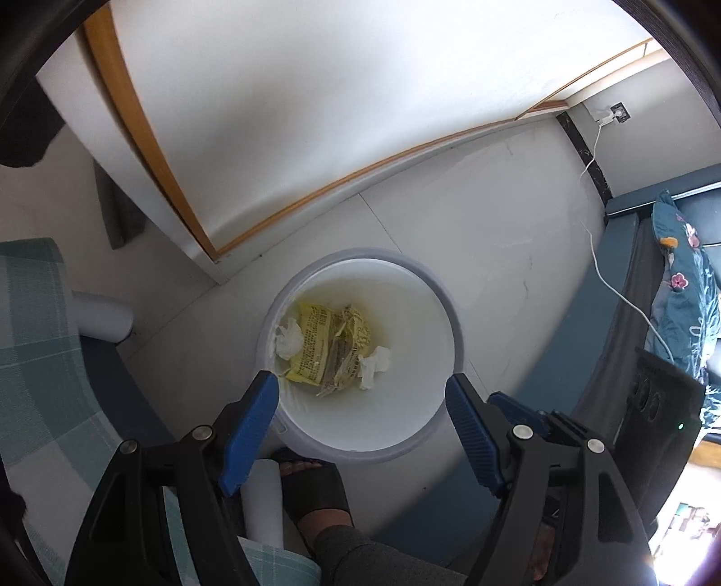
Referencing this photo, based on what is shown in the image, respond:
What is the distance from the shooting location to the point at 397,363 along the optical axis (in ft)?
1.165

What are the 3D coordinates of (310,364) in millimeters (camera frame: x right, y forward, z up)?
(-67, 375, -80)

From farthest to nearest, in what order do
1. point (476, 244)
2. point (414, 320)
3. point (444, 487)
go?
point (476, 244) > point (444, 487) > point (414, 320)

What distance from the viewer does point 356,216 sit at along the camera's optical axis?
18.35 inches

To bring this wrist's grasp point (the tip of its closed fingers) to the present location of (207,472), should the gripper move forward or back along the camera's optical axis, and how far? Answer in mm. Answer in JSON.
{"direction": "back", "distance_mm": 75}

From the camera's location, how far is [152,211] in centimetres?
13.7

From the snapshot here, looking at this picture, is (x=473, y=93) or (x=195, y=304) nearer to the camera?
(x=473, y=93)

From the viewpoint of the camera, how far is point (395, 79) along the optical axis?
0.545 feet

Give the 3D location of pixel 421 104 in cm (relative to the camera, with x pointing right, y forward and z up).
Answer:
(6.7, 23.5, 21.9)

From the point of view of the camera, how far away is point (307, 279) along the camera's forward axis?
0.755 ft

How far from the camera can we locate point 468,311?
0.524 meters

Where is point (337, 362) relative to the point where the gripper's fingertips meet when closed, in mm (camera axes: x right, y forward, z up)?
(-29, 250, -42)

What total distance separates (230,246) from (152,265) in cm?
19.5

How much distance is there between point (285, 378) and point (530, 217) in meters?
0.710

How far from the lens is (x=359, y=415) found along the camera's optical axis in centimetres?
31.2

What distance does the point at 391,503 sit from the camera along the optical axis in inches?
17.35

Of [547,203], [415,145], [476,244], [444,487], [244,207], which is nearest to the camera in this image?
[244,207]

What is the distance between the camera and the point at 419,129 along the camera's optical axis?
312 millimetres

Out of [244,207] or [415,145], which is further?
[415,145]

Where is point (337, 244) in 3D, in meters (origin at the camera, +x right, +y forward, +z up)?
(-0.036, 0.454, 0.103)

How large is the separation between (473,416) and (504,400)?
13.0 centimetres

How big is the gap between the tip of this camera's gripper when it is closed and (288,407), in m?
0.158

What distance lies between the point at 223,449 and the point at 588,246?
115.1cm

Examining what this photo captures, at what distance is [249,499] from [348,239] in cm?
41.7

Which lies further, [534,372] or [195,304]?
[534,372]

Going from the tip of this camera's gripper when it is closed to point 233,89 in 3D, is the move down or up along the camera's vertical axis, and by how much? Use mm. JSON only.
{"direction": "up", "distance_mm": 144}

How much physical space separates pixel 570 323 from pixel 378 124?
26.40 inches
